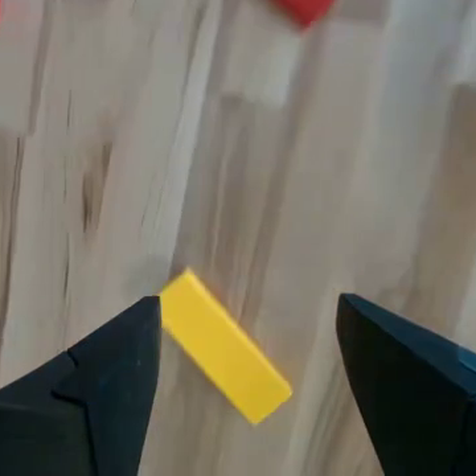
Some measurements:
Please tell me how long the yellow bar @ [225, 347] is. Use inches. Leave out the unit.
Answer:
3.6
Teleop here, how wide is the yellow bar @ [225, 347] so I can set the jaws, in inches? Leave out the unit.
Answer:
1.3
